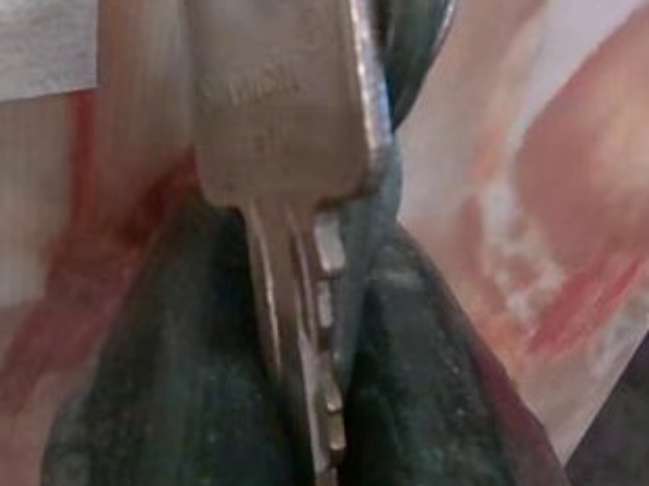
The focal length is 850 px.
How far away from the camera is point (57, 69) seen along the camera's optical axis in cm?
8.0

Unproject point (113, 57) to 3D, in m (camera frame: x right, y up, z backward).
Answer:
(-0.022, 0.019, -0.083)

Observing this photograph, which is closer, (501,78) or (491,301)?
(501,78)

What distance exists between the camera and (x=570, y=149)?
0.528 ft

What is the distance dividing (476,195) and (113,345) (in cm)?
9.0

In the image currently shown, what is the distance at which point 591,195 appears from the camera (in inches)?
6.99

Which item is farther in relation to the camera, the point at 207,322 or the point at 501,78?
the point at 501,78

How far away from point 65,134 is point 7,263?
0.69 inches

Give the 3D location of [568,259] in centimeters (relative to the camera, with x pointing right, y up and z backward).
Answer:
(5.2, -0.3, -19.3)

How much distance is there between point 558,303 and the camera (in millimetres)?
206

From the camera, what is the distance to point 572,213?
17.9cm

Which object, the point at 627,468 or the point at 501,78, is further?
the point at 627,468

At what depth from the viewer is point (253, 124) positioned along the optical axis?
0.247ft

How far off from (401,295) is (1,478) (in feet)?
0.242

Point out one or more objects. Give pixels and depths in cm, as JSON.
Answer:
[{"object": "keys", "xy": [286, 99], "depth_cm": 7.0}]

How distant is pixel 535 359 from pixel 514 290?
1.60 inches

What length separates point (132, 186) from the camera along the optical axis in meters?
0.096

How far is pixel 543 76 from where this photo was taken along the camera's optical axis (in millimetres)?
140
